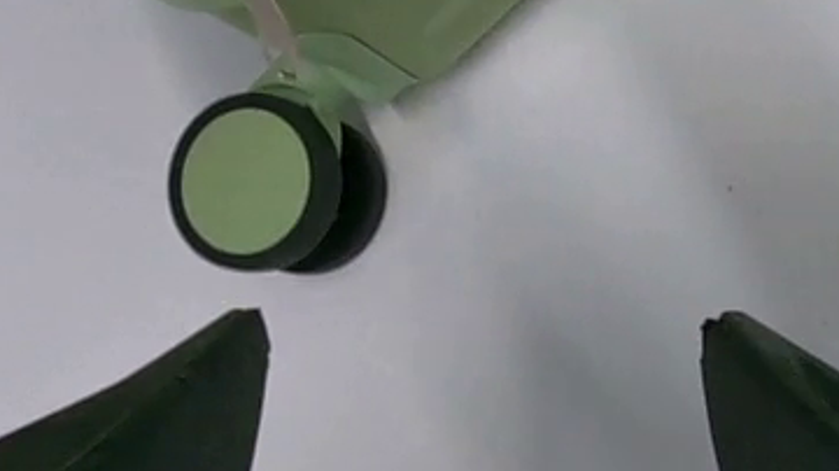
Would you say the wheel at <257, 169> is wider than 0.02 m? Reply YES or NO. YES
